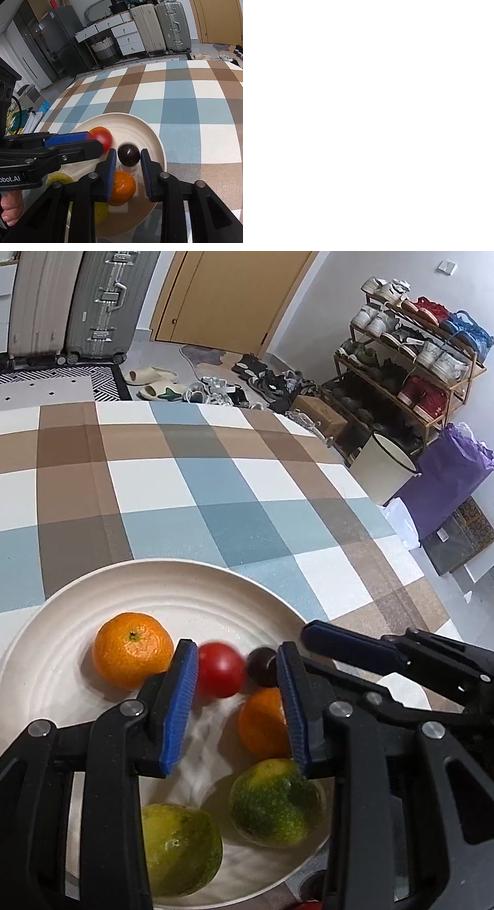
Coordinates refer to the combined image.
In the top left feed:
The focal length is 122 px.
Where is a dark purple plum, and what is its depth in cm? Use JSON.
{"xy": [128, 154], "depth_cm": 12.3}
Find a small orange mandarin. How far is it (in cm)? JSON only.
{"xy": [123, 186], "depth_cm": 11.8}
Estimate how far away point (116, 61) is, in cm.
171.8
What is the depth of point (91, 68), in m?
1.942
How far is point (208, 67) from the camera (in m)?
0.253
